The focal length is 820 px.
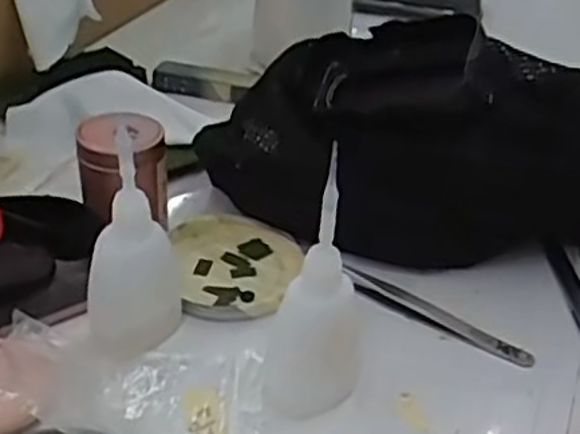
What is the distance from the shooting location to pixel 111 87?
575 mm

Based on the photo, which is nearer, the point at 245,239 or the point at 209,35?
the point at 245,239

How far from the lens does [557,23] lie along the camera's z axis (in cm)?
84.6

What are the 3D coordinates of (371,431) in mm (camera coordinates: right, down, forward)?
(36, 96, 363)

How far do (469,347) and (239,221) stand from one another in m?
0.150

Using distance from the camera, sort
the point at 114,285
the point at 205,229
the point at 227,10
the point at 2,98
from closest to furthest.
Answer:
the point at 114,285 < the point at 205,229 < the point at 2,98 < the point at 227,10

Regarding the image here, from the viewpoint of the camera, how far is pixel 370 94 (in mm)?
450

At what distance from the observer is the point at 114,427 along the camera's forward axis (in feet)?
1.147

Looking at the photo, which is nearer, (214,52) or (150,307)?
(150,307)

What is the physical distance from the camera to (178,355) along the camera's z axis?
1.291 ft

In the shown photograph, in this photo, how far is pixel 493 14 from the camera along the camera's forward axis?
2.757 feet

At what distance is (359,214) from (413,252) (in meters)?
0.040

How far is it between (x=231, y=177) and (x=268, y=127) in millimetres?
38

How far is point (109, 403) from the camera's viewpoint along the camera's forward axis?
36.1 centimetres

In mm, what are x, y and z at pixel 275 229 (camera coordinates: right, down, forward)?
(-8, 7, 466)

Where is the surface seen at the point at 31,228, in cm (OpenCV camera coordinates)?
(-13.4, 0.6, 44.0)

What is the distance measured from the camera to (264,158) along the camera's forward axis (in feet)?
1.475

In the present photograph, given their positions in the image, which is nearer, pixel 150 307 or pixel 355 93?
pixel 150 307

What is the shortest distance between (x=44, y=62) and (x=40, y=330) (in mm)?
278

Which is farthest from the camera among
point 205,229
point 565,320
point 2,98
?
point 2,98

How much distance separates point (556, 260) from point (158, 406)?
237 mm

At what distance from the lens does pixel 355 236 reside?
459 mm

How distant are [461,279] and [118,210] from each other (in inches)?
7.84
